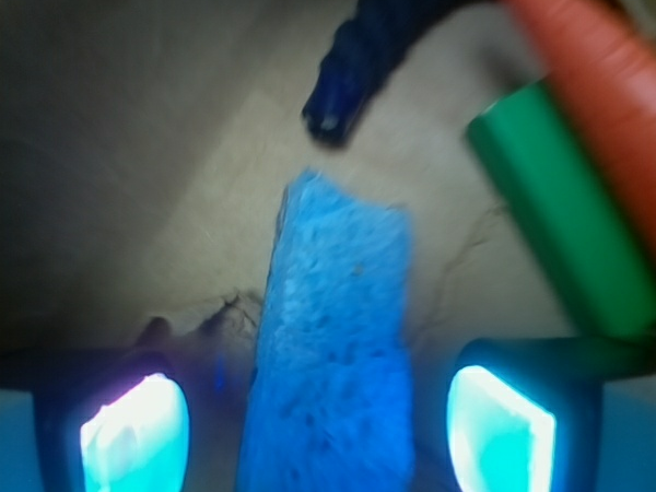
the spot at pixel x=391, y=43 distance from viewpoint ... 9.2 centimetres.
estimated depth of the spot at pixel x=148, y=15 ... 7.7 centimetres.
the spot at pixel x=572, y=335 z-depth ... 9.0 centimetres.
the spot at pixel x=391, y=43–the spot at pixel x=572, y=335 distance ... 8.7 centimetres.
